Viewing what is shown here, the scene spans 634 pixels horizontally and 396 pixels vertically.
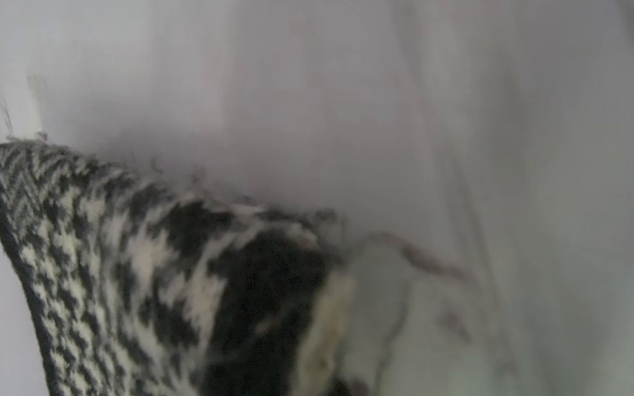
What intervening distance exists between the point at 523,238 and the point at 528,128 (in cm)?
2.0

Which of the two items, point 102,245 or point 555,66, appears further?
point 102,245

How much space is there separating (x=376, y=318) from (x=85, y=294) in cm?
10.8

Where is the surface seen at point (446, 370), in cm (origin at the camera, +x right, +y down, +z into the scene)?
(3.1, 4.0, 9.6)

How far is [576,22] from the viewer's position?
6.9cm

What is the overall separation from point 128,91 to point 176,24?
44 millimetres

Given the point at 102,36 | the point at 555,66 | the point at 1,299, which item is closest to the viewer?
the point at 555,66

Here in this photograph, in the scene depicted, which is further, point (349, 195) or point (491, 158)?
point (349, 195)

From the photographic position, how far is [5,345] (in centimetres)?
34.8

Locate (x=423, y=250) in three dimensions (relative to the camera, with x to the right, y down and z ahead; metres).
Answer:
(0.024, 0.012, 0.093)

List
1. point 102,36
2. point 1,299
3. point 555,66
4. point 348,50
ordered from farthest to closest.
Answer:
point 1,299 → point 102,36 → point 348,50 → point 555,66

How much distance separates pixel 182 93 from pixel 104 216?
50 millimetres

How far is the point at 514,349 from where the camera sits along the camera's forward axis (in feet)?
0.28

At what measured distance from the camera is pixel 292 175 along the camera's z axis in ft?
0.36

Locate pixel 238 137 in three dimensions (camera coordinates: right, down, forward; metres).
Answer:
(-0.027, -0.018, 0.121)

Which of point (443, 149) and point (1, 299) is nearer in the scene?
point (443, 149)

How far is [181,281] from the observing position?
0.08 meters

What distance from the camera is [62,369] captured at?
0.18 m

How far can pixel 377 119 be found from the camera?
92 millimetres

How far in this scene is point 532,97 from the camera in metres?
0.07

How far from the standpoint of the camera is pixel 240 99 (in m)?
0.12

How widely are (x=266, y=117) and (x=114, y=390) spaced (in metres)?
0.11

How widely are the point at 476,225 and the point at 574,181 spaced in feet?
0.06
